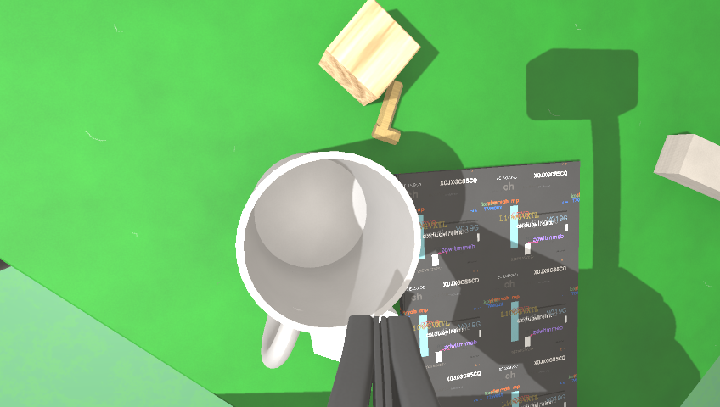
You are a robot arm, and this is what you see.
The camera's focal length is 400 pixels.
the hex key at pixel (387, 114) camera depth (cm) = 25.7
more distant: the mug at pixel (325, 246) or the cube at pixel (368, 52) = mug
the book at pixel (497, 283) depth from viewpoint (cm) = 28.9
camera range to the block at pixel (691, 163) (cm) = 29.8
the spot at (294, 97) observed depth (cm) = 25.2
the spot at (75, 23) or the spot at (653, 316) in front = spot at (75, 23)
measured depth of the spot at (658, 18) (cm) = 30.1
